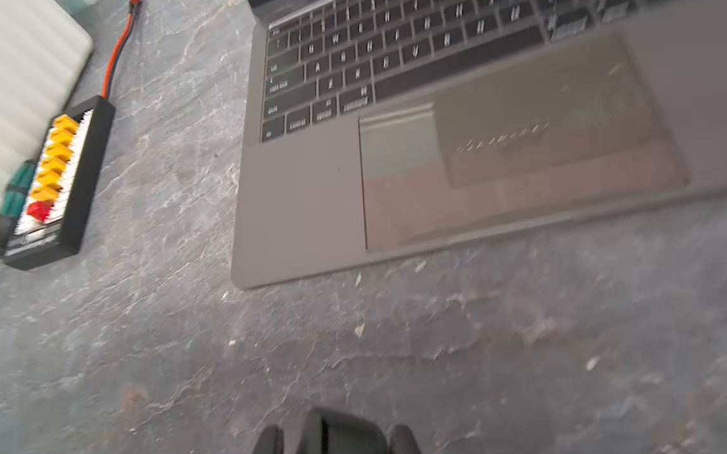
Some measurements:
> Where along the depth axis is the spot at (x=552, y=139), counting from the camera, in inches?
8.1
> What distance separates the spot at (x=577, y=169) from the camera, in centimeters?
19.6
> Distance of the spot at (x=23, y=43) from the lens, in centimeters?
36.7
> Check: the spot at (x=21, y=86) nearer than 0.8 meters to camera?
yes
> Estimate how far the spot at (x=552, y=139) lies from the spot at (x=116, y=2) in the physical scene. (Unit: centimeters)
49.7
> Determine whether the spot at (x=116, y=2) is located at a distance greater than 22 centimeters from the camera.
yes
